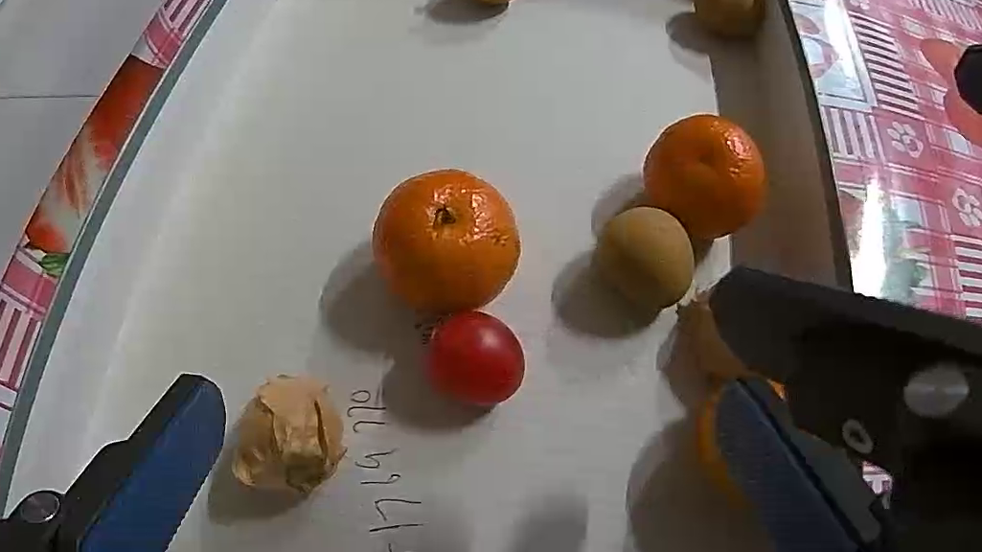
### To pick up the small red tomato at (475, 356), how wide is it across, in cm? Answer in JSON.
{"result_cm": 2.4}

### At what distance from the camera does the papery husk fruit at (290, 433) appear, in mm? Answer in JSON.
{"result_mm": 123}

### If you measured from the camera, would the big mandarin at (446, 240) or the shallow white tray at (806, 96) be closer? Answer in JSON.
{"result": "big mandarin"}

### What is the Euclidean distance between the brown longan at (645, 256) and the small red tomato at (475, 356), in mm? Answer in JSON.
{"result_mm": 50}

